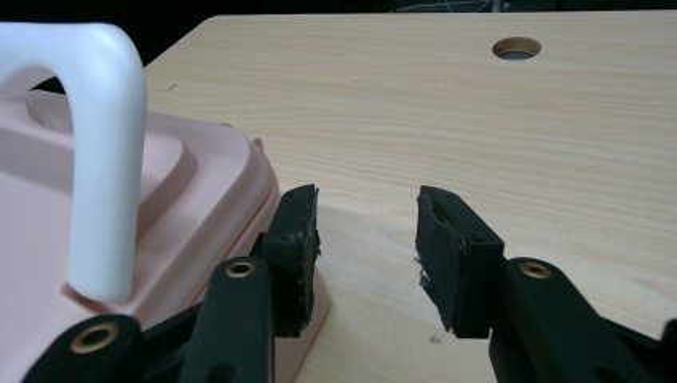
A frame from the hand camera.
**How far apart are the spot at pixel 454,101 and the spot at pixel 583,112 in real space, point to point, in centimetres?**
11.2cm

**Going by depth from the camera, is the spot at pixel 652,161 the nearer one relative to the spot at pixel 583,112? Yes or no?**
Yes

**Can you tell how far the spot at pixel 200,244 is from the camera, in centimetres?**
11.8cm

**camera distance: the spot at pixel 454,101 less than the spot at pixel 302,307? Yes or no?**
No

